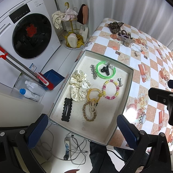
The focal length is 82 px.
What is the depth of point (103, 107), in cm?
26.8
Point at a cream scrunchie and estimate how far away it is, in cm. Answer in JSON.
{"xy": [79, 85], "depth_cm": 26.8}
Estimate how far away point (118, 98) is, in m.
0.27
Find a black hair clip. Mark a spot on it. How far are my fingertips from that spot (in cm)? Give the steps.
Where the fingertips would meet: pixel (81, 112), depth ≈ 13.1 cm
Black hair clip: pixel (66, 111), depth ≈ 27.0 cm
Forward = object depth - fingertip depth = 27.0 - 13.1 = 13.9 cm
Right of the fingertips ≈ -5.1 cm
Down from the fingertips ≈ 3.4 cm
Straight-line distance = √(forward² + right² + down²) = √(13.9² + (-5.1)² + 3.4²) = 15.2 cm
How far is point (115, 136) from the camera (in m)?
0.24
